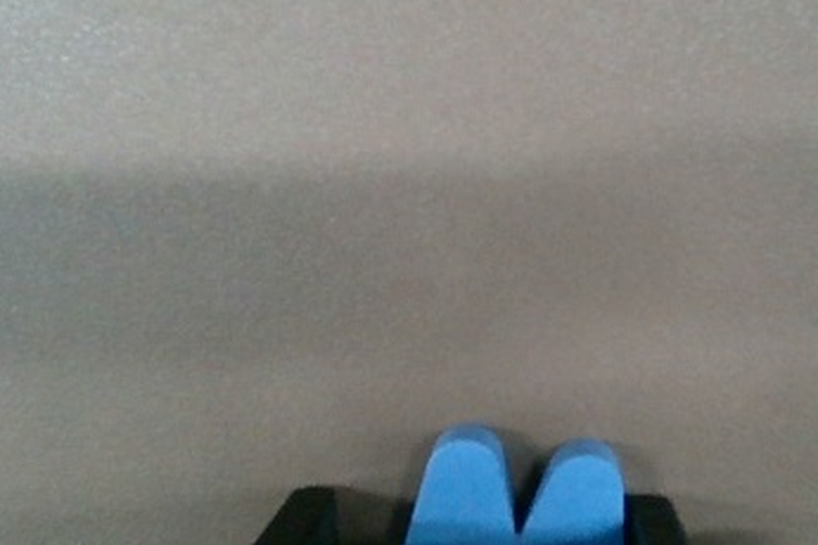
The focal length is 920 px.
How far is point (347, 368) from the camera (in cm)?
14.4
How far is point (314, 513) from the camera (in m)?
0.15
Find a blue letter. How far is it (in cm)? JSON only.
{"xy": [463, 515], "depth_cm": 13.9}
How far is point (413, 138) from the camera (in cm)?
13.8
